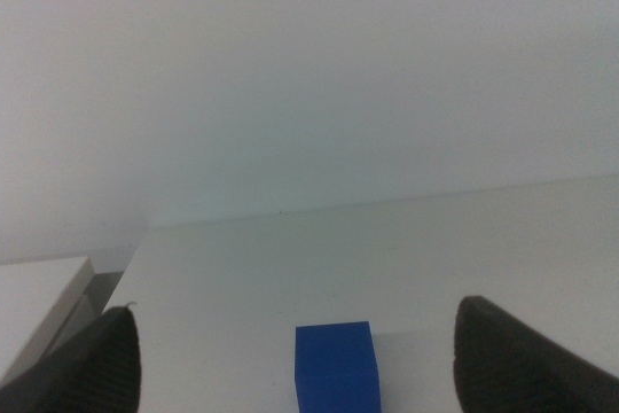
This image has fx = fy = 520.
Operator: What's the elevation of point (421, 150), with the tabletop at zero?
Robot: 0.060m
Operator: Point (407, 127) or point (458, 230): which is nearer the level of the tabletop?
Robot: point (458, 230)
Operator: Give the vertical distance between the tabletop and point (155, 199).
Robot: 0.039m
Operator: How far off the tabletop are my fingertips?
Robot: 0.194m
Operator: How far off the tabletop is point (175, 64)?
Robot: 0.195m
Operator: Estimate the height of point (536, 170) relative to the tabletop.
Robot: 0.017m
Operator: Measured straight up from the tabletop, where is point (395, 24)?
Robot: 0.204m
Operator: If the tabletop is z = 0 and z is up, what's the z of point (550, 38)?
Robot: 0.167m
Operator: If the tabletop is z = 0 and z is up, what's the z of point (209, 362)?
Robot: 0.000m
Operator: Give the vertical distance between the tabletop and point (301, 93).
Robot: 0.146m
